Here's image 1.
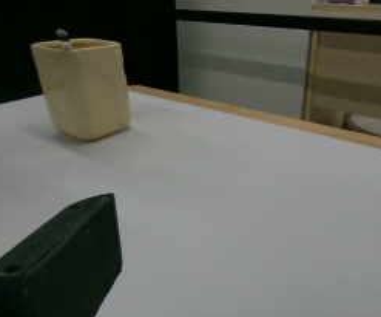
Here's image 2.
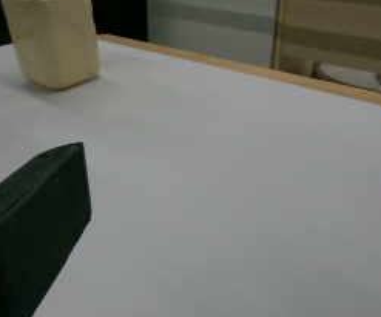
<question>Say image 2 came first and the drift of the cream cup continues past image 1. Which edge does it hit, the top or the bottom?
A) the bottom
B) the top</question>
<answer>A</answer>
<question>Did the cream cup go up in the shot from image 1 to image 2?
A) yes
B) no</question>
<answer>A</answer>
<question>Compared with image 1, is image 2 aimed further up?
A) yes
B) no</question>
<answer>B</answer>
